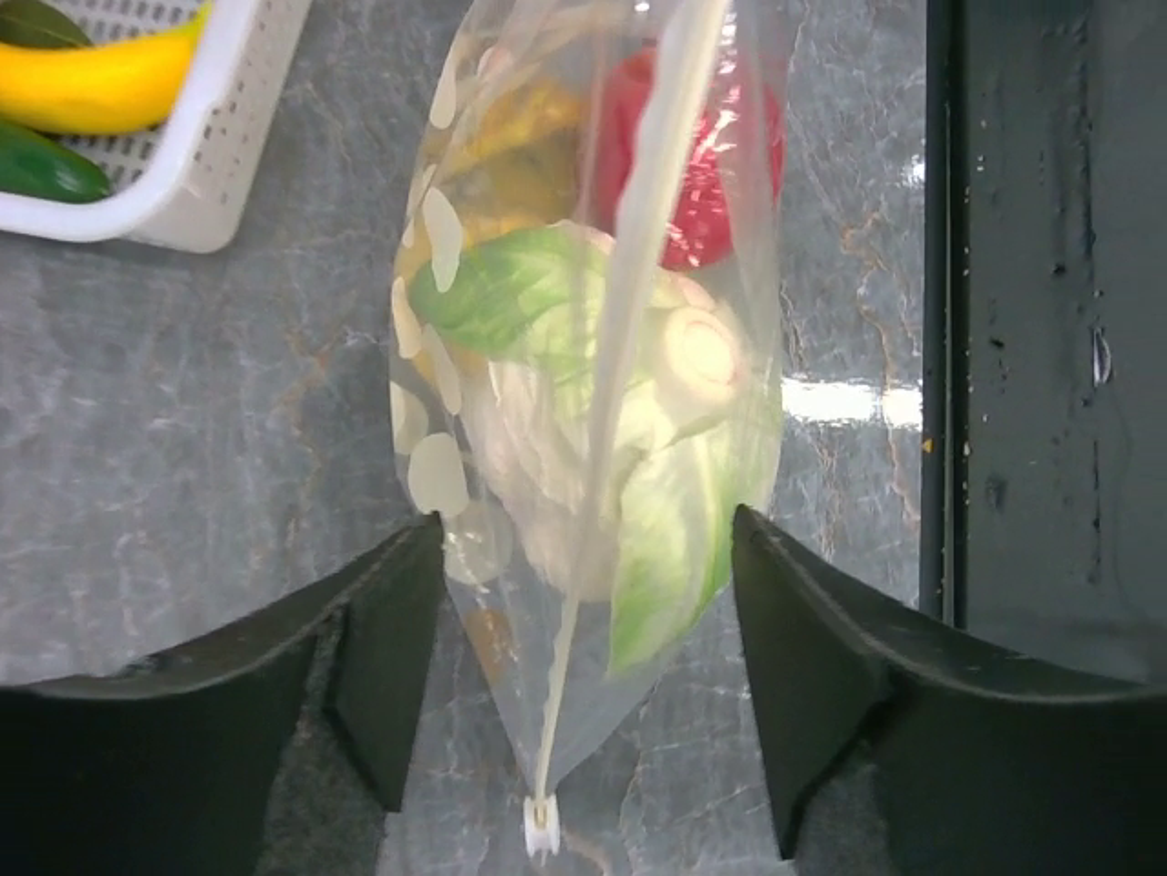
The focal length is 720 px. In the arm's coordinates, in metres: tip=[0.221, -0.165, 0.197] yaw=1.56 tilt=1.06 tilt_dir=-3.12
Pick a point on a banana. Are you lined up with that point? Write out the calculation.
Banana: at (119, 86)
Where the gripper would land if it went straight down: (597, 538)
Error right in the picture ≈ -0.233 m
Error up in the picture ≈ 0.221 m
Picture right, in the arm's axes = (cos(yaw), sin(yaw)) = (cos(1.56), sin(1.56)) = (0.011, 1.000)
Picture up, in the arm's axes = (-sin(yaw), cos(yaw)) = (-1.000, 0.011)
Move = error right × picture right + error up × picture up = -0.233 × (0.011, 1.000) + 0.221 × (-1.000, 0.011) = (-0.224, -0.231) m
Target = tip + move = (0.221, -0.165) + (-0.224, -0.231) = (-0.003, -0.396) m
Distance to move = √((-0.224)² + (-0.231)²) = 0.322 m
Lined up (within 0.02 m)? 0.322 ≥ 0.02, so no
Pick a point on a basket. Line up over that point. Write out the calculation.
Basket: at (179, 174)
Where the gripper would land if it went straight down: (597, 538)
Error right in the picture ≈ -0.153 m
Error up in the picture ≈ 0.134 m
Picture right, in the arm's axes = (cos(yaw), sin(yaw)) = (cos(1.56), sin(1.56)) = (0.011, 1.000)
Picture up, in the arm's axes = (-sin(yaw), cos(yaw)) = (-1.000, 0.011)
Move = error right × picture right + error up × picture up = -0.153 × (0.011, 1.000) + 0.134 × (-1.000, 0.011) = (-0.136, -0.152) m
Target = tip + move = (0.221, -0.165) + (-0.136, -0.152) = (0.085, -0.317) m
Distance to move = √((-0.136)² + (-0.152)²) = 0.204 m
Lined up before moving (within 0.02 m)? 0.204 ≥ 0.02, so no
